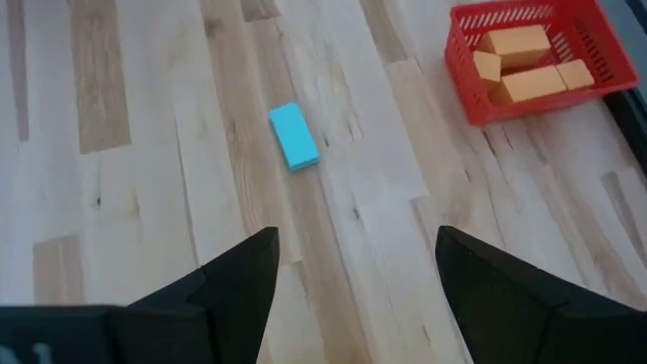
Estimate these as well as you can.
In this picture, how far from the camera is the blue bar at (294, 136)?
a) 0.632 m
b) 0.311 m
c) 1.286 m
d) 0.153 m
b
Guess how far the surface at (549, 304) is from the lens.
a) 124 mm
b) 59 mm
b
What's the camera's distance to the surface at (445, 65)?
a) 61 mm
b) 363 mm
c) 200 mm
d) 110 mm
b
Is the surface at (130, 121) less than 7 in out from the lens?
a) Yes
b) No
b
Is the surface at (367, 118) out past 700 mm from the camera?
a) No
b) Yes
a
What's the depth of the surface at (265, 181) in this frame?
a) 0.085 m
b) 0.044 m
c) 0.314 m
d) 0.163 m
c
